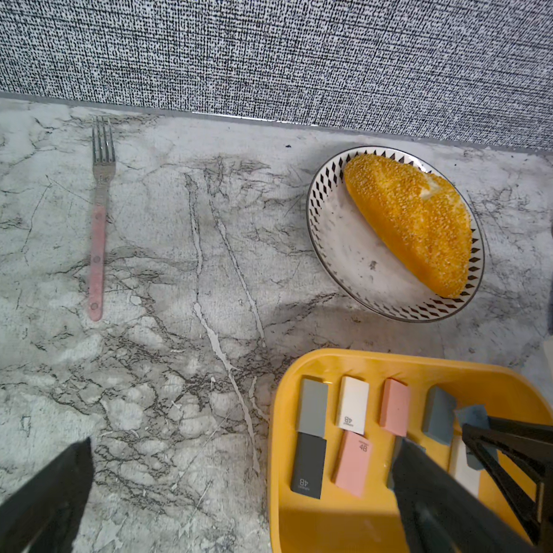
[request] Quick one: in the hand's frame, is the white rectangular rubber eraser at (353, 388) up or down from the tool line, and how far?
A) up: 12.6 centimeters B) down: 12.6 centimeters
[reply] B)
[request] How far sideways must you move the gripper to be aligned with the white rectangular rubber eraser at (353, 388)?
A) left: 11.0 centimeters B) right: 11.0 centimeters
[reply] B)
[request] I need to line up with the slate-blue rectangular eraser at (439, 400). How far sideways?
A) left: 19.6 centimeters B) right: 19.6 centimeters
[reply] B)
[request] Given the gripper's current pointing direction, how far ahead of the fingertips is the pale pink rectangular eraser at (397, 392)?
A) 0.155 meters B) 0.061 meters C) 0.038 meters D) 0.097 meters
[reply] A)
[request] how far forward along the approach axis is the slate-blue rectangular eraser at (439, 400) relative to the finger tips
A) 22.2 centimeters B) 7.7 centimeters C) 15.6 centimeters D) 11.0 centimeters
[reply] C)
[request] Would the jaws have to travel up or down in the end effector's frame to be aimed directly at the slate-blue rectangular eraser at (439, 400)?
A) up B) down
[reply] B)
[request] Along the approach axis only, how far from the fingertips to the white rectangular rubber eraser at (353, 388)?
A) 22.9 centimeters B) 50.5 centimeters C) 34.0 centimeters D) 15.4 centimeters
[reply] D)
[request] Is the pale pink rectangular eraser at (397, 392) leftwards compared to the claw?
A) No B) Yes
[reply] A)
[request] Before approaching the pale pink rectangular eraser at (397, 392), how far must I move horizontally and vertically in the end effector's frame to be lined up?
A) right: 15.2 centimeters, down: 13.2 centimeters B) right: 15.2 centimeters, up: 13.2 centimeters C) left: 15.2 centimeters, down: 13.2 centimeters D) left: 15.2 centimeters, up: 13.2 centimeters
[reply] A)
